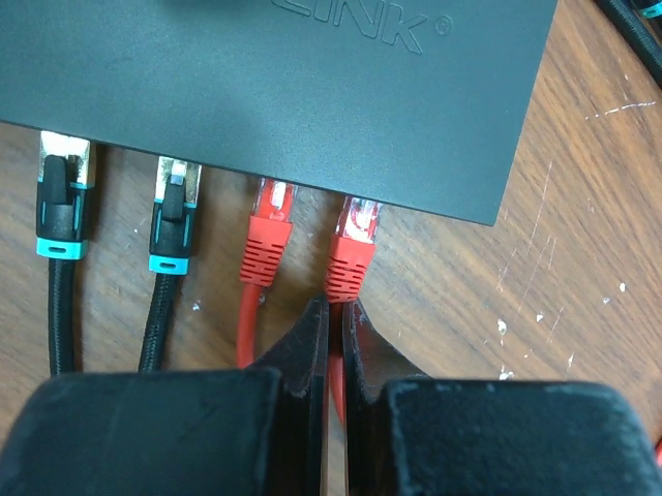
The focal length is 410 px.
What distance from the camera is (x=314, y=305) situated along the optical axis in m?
0.13

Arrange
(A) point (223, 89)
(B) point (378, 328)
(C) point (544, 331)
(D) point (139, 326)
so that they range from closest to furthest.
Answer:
1. (A) point (223, 89)
2. (D) point (139, 326)
3. (B) point (378, 328)
4. (C) point (544, 331)

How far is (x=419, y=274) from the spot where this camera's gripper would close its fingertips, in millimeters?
36

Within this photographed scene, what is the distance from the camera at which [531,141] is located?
162 millimetres

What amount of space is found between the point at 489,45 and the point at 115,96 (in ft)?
0.34

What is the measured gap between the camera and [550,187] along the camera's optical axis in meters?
0.17

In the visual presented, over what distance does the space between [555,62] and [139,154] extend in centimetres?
15.6

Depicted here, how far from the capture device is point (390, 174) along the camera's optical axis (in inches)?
4.72

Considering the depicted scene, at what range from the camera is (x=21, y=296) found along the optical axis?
0.407ft

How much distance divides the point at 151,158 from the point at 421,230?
0.319 ft

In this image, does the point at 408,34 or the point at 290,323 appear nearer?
the point at 408,34

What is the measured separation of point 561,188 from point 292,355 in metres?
0.14

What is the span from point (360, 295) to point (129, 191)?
8.7 cm

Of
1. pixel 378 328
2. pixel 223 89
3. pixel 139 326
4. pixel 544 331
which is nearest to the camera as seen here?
pixel 223 89

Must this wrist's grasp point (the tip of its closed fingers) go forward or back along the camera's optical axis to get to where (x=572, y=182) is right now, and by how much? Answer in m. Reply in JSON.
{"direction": "forward", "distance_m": 0.022}

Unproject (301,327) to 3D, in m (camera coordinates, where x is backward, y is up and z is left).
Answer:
(-0.109, -0.019, 0.010)

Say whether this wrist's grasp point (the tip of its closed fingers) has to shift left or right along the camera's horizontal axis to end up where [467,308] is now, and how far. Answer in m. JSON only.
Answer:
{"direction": "right", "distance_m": 0.055}

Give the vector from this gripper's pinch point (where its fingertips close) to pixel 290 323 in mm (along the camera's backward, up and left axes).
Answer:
(-1, -8, 17)

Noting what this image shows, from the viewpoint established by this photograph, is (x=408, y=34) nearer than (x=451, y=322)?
Yes

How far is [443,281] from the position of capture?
164 millimetres

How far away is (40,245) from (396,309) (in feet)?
0.39

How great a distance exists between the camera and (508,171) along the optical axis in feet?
0.43

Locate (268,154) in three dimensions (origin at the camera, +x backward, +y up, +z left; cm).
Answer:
(-11.1, 2.7, 1.9)

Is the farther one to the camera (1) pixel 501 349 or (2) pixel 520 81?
(1) pixel 501 349

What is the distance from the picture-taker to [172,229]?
121 millimetres

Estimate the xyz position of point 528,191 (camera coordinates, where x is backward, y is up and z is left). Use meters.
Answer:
(-0.166, 0.026, -0.077)

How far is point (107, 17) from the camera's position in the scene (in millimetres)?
94
